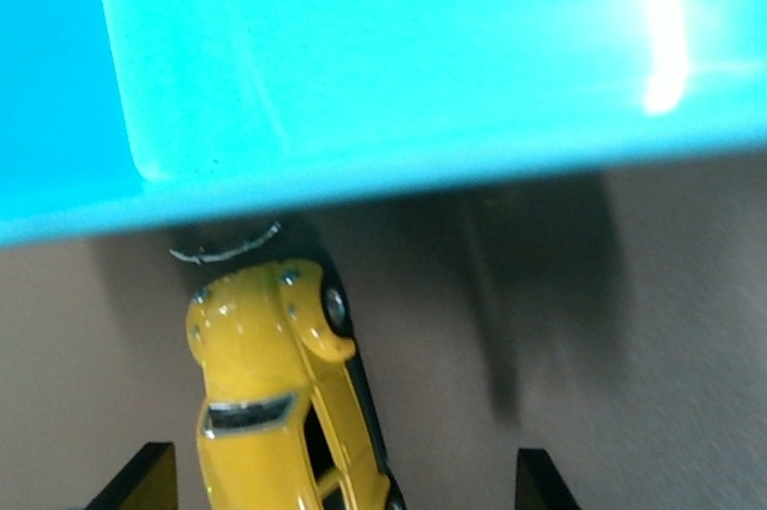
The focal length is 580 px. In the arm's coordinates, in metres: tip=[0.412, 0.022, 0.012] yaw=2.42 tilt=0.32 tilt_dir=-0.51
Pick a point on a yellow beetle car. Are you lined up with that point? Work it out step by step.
Yellow beetle car: at (308, 504)
Going straight down, the gripper lands at: (347, 479)
Offset right in the picture ≈ -0.006 m
Offset up in the picture ≈ -0.001 m
Picture right, in the arm's axes = (cos(yaw), sin(yaw)) = (cos(2.42), sin(2.42)) = (-0.751, 0.661)
Picture up, in the arm's axes = (-sin(yaw), cos(yaw)) = (-0.661, -0.751)
Move = offset right · picture right + offset up · picture up = -0.006 · (-0.751, 0.661) + (-0.001) · (-0.661, -0.751) = (0.005, -0.003) m
Target = tip + move = (0.412, 0.022) + (0.005, -0.003) = (0.417, 0.019) m
Length of the move = √(0.005² + (-0.003)²) = 0.006 m
Lined up (within 0.02 m)? 0.006 < 0.02, so yes
